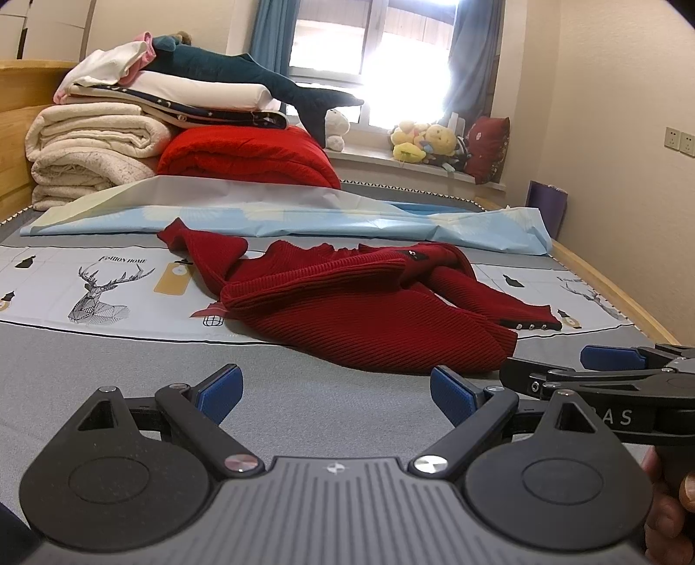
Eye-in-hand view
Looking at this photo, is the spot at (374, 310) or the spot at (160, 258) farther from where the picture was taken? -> The spot at (160, 258)
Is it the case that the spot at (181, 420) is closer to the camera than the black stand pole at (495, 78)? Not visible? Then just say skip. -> skip
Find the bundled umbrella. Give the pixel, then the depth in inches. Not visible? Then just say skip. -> skip
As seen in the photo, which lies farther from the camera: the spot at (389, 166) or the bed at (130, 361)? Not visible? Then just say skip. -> The spot at (389, 166)
